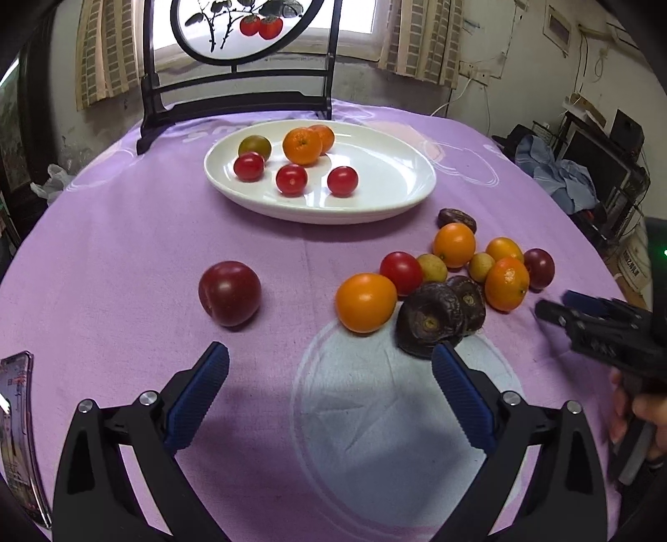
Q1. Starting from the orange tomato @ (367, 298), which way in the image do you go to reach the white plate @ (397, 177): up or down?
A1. up

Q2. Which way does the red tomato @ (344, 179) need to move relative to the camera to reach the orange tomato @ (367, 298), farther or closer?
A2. closer

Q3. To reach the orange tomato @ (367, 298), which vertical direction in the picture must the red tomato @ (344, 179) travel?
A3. down

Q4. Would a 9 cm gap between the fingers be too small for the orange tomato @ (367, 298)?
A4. No

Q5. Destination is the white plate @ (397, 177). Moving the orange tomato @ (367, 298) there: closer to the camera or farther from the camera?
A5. farther

